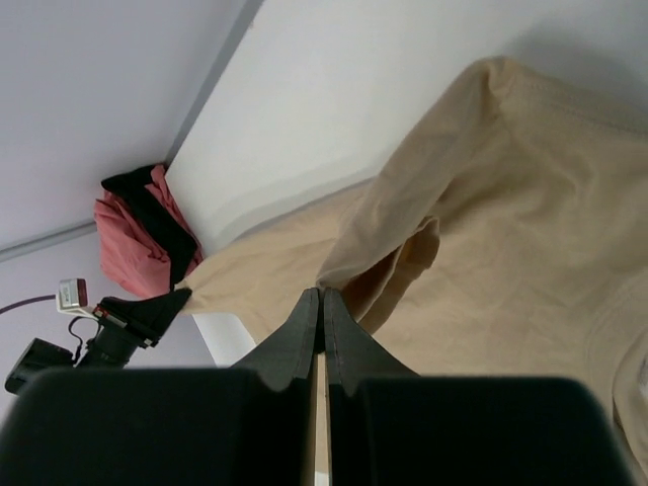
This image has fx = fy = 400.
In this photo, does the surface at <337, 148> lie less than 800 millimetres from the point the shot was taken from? Yes
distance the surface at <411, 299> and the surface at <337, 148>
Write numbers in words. One hundred fifty-two millimetres
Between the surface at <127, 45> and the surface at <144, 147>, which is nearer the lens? The surface at <127, 45>
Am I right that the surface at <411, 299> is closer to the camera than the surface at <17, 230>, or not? Yes
